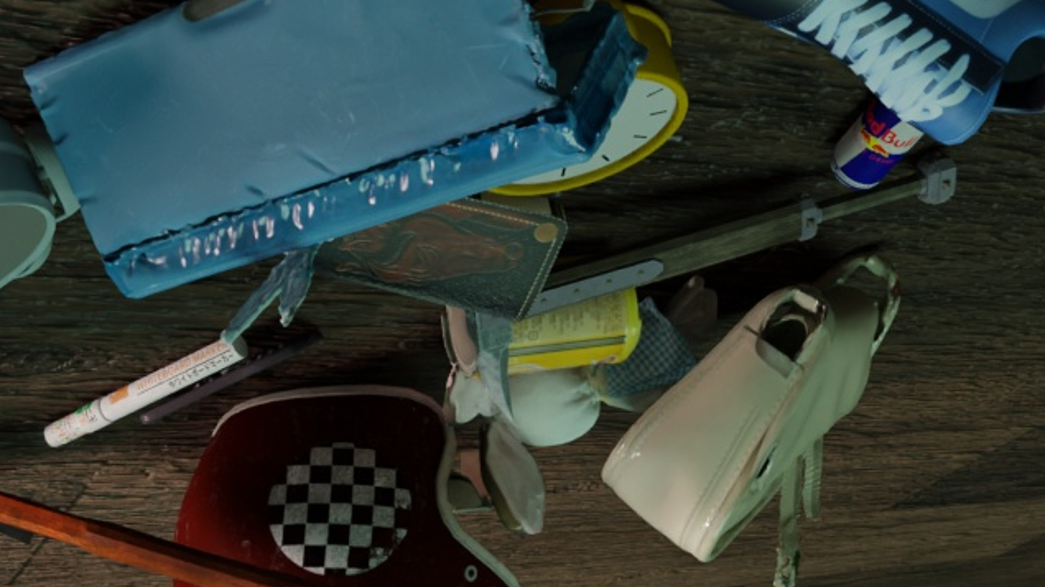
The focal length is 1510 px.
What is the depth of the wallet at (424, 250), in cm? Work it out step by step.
Endpoints: (321, 245), (543, 288)
Physical span ≈ 11.4 cm
Apparent span = √((543 - 321)² + (288 - 245)²) = 226 px
Distance from the camera = focal length · physical span / apparent span = 1510 · 11.4 / 226 = 76.2 cm
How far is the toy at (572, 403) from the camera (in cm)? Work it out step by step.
Endpoints: (440, 319), (717, 319)
Physical span ≈ 18.1 cm
Apparent span = 717 - 440 = 277 px
Distance from the camera = focal length · physical span / apparent span = 1510 · 18.1 / 277 = 98.7 cm
